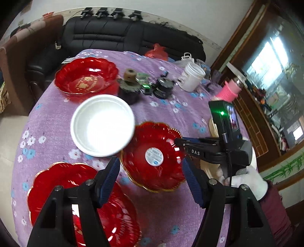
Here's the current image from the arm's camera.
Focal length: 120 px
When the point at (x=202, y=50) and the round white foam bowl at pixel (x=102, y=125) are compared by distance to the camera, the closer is the round white foam bowl at pixel (x=102, y=125).
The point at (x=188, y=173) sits 93 millimetres from the camera.
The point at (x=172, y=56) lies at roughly 1189 millimetres from the camera.
